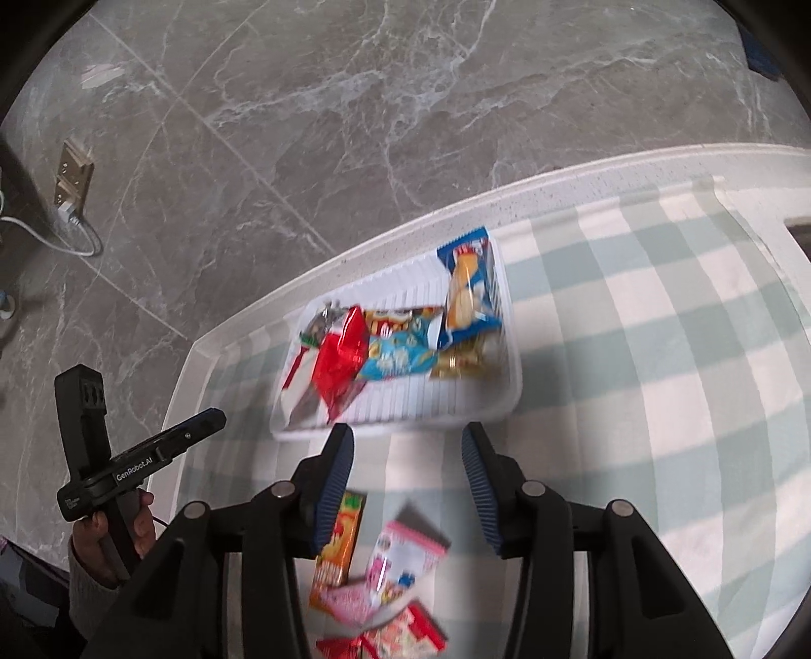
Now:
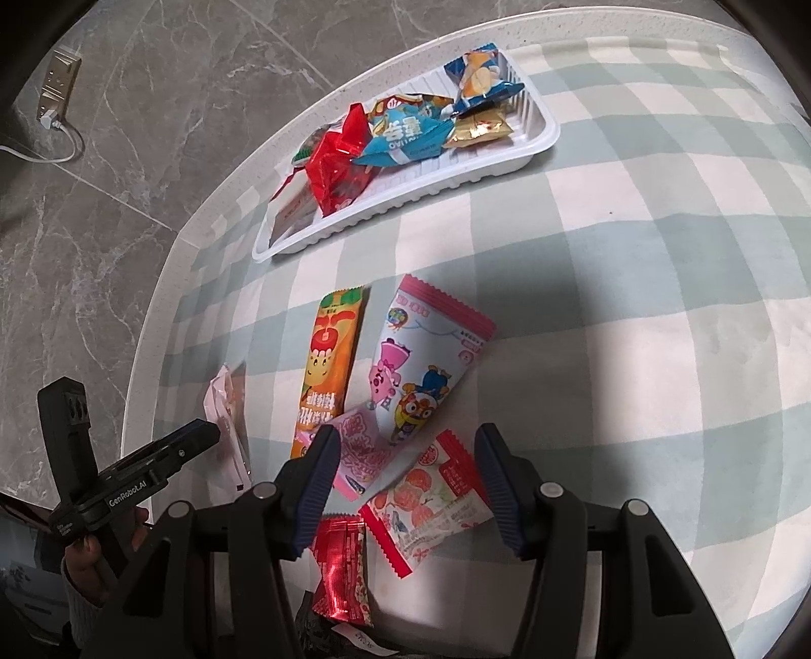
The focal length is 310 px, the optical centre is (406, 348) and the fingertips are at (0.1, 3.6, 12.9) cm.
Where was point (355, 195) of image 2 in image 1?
[355, 397]
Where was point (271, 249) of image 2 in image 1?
[285, 433]
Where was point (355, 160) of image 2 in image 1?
[353, 378]
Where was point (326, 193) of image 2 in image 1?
[330, 397]
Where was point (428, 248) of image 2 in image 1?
[410, 472]
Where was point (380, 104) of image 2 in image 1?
[375, 324]
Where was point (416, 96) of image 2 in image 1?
[407, 313]
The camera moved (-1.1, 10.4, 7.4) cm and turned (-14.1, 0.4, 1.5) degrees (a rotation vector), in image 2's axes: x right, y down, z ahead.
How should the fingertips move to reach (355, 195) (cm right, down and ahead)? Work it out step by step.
In image 1: (355, 397)
Lens distortion: too large to triangulate
Estimated depth ≈ 24.0 cm
Right of the camera ≈ -4.4 cm
Down from the camera ≈ -13.1 cm
Offset = (right, down, depth) − fingertips = (-4.4, -13.1, 24.0) − (0.1, 3.6, 12.9) = (-4.5, -16.7, 11.1) cm
Would the fingertips close on that exact spot? no
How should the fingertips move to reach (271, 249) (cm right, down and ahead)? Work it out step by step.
In image 1: (285, 433)
Lens distortion: too large to triangulate
Estimated depth ≈ 24.2 cm
Right of the camera ≈ -11.8 cm
Down from the camera ≈ -8.6 cm
Offset = (right, down, depth) − fingertips = (-11.8, -8.6, 24.2) − (0.1, 3.6, 12.9) = (-11.9, -12.2, 11.3) cm
Would the fingertips close on that exact spot? no
